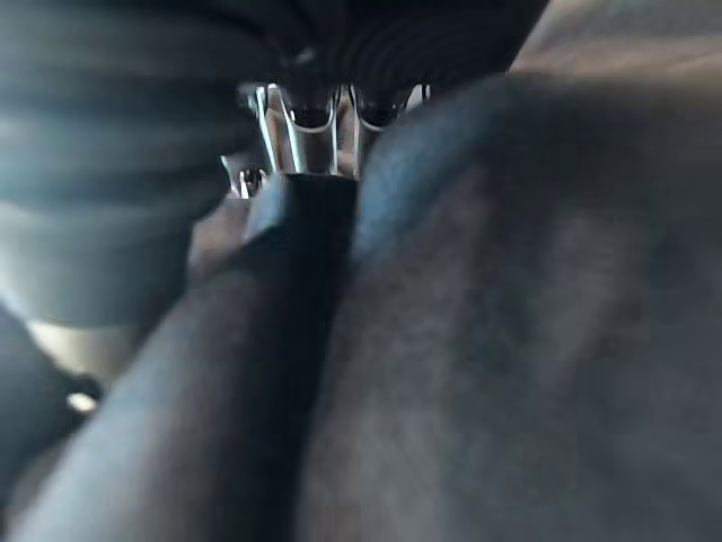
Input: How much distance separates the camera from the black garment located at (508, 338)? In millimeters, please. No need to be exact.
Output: 45
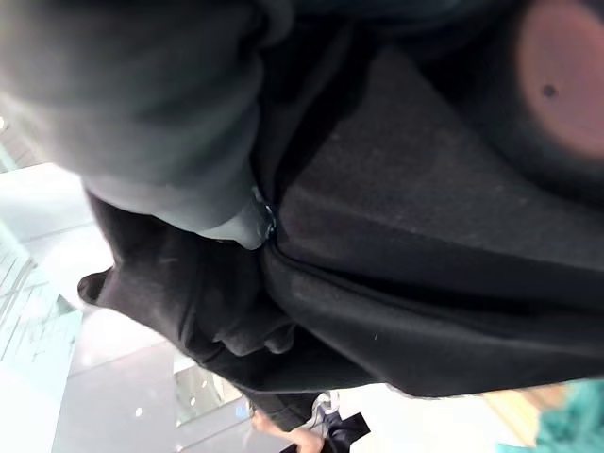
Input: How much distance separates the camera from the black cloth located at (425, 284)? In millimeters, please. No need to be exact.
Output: 77
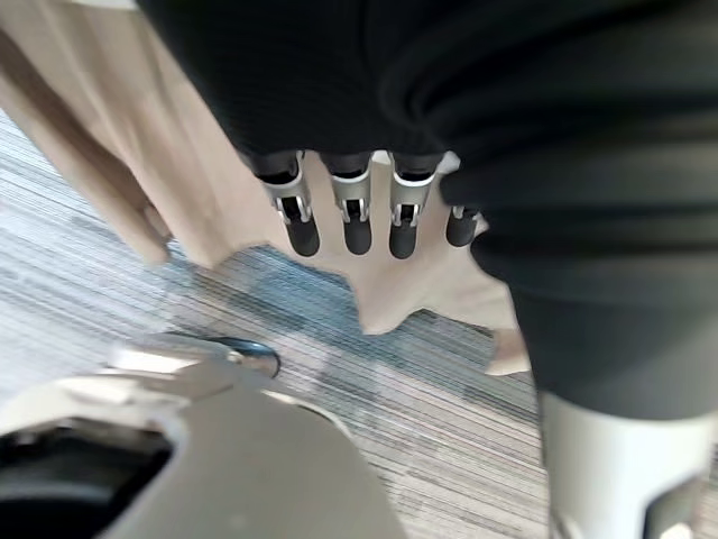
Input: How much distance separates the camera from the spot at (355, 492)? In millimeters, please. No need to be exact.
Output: 153
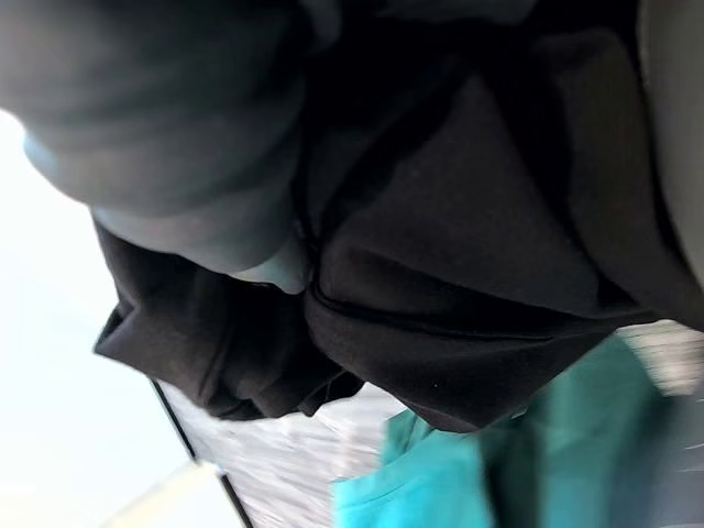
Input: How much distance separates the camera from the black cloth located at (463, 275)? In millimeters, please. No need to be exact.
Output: 78
